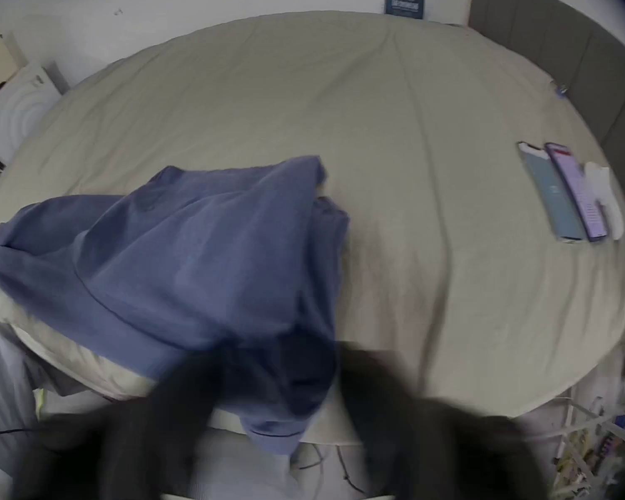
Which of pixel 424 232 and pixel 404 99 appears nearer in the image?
pixel 424 232

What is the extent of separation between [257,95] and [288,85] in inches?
1.78

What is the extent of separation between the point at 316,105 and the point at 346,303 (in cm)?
22.5

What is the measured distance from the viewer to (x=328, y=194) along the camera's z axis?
19.1 cm

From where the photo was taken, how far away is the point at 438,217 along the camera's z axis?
0.182m

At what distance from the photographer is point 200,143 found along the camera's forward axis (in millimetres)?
227

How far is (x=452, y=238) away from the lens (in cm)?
17.4

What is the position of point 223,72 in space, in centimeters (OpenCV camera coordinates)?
(-14.1, -30.3, 30.9)

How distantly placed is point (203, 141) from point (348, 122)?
6.36 inches

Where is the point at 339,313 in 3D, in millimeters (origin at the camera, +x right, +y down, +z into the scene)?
(19, 41, 153)

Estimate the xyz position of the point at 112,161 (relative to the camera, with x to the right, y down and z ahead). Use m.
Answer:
(-0.268, -0.121, 0.228)

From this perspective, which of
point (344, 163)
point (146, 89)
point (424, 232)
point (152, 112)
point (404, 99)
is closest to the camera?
point (424, 232)

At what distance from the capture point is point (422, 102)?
0.248 m

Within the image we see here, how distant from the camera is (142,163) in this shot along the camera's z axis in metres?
0.220

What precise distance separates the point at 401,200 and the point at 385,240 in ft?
0.138

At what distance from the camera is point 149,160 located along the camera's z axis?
0.727ft

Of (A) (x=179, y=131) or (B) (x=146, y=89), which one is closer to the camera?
(A) (x=179, y=131)

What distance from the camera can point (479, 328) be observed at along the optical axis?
0.472 feet

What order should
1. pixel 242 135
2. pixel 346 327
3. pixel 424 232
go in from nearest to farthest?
pixel 346 327, pixel 424 232, pixel 242 135

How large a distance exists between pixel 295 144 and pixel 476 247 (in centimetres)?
18.9

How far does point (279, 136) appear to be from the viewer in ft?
0.735

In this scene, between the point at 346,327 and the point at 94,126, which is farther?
the point at 94,126

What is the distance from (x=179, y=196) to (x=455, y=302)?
240 millimetres
